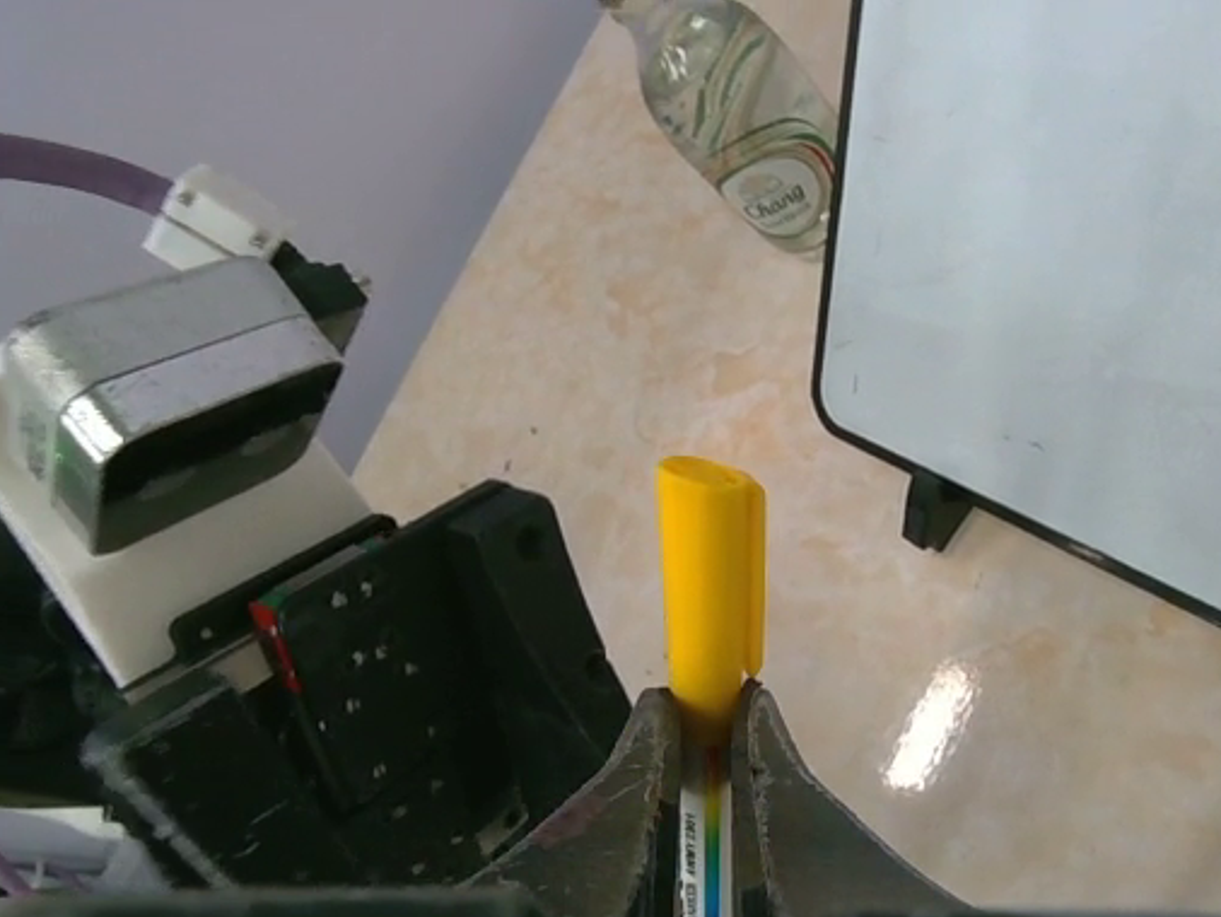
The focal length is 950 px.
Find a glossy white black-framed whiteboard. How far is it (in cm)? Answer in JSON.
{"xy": [1171, 264], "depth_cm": 28.0}
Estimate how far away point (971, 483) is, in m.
0.364
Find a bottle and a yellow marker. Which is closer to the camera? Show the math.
Bottle: at (732, 100), depth ≈ 40.1 cm
Yellow marker: at (710, 505), depth ≈ 12.7 cm
Compare the depths: 12.7 < 40.1
Closer to the camera: yellow marker
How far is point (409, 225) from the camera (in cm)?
73.5
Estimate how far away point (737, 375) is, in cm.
50.1
